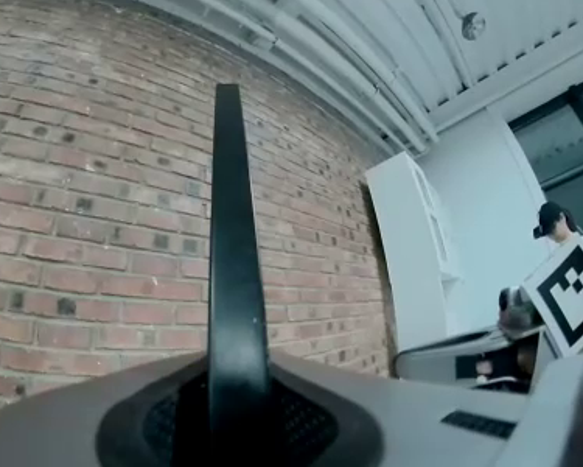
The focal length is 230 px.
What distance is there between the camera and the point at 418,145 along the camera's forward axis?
2310mm

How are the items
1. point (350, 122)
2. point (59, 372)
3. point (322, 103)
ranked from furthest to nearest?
point (350, 122)
point (322, 103)
point (59, 372)

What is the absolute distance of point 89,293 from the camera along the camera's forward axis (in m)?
0.36

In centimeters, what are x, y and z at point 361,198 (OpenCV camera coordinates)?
(43.3, -21.2, 145.6)

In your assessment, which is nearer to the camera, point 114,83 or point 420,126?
point 114,83

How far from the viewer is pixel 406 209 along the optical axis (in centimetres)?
124.8

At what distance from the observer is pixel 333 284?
974 millimetres

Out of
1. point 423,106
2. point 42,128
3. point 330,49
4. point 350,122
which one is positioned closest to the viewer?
point 42,128

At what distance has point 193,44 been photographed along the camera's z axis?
0.85m

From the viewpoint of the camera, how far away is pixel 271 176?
898mm

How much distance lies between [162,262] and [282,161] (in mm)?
678

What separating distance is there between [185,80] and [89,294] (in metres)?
0.84

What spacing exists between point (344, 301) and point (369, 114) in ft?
5.23

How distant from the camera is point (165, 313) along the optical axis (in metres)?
0.47

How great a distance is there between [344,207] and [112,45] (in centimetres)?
127.1

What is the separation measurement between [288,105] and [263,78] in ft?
0.67

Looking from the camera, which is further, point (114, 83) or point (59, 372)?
point (114, 83)

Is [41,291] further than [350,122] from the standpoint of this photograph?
No

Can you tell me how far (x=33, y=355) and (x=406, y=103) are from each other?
248.0 centimetres

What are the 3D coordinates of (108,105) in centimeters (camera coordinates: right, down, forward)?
(-51.4, -38.9, 48.7)

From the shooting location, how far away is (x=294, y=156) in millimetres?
1072

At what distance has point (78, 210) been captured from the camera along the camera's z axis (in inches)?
14.89

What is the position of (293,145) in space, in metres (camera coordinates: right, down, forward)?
(0.018, -0.421, 1.093)
